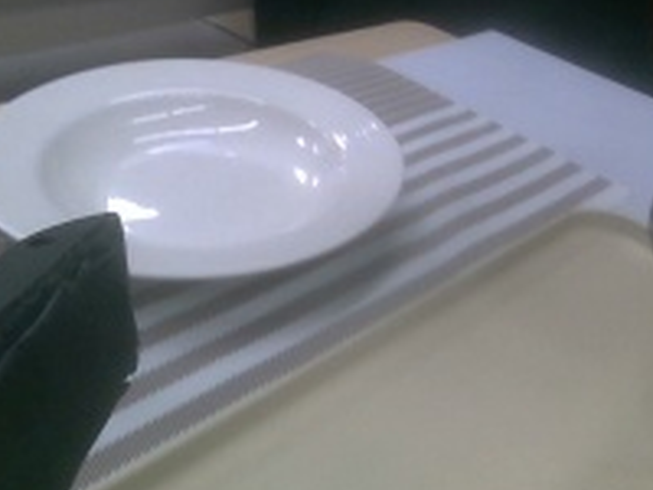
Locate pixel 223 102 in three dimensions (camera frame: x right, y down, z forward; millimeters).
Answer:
(-62, -87, 435)

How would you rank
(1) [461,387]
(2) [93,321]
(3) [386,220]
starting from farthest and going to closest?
(3) [386,220]
(1) [461,387]
(2) [93,321]

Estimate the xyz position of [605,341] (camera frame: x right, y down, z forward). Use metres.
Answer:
(0.129, 0.044, 0.320)

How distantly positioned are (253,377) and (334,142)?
16.3cm

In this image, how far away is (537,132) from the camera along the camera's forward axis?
0.493 metres

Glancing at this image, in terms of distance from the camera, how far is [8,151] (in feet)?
1.182

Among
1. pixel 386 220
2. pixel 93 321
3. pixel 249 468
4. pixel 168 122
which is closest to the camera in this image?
pixel 93 321

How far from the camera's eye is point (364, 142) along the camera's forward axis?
39.7 cm

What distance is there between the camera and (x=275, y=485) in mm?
251

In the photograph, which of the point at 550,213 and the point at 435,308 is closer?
the point at 435,308

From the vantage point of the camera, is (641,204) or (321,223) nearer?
(321,223)

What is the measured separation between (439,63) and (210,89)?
0.228 meters

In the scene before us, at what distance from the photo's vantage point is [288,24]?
1.587 m

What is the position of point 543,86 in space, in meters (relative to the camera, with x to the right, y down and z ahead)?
(0.179, -0.130, 0.564)

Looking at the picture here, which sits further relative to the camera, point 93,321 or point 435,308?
point 435,308

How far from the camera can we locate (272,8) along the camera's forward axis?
1.600 m

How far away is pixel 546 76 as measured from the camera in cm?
58.2

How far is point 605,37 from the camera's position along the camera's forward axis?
0.780m

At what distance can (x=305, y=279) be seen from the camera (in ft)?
1.128

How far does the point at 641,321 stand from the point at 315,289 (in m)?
0.158

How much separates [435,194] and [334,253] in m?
0.088

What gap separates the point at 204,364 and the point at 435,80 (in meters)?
0.341

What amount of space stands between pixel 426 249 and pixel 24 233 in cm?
18.9
